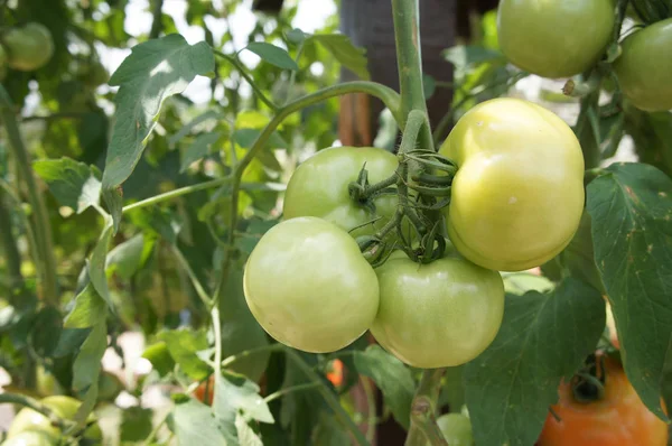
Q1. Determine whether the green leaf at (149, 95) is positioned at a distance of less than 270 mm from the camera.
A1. No

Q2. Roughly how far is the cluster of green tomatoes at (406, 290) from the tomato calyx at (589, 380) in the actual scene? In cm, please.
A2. It comes to 22.1 cm.

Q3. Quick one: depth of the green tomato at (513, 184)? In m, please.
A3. Its depth is about 0.377 m.

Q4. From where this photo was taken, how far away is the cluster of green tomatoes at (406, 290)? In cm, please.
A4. It's roughly 40.0 cm from the lens.

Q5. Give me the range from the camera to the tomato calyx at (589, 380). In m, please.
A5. Approximately 0.572 m.

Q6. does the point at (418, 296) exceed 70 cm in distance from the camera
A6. No

